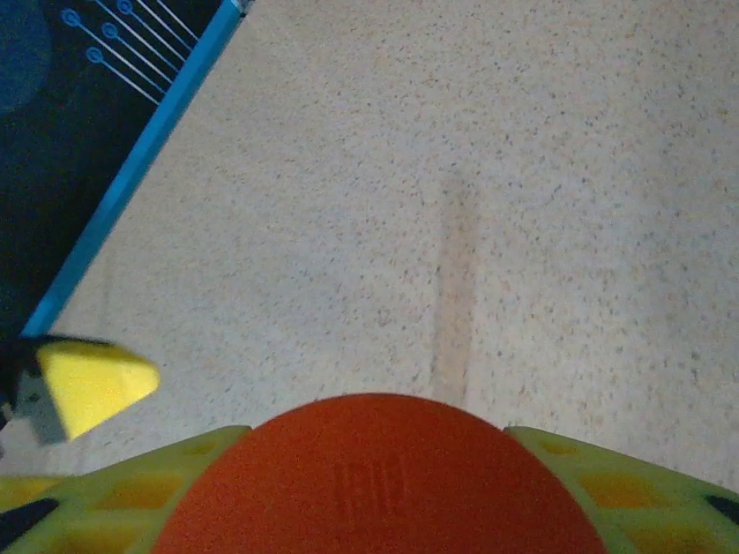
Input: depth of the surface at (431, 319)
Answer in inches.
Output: 13.3
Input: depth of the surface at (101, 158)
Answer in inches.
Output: 24.2
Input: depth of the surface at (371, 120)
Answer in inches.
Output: 16.9
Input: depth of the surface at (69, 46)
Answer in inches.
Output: 21.3
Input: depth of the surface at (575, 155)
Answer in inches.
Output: 12.9
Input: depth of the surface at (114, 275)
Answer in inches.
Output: 21.3
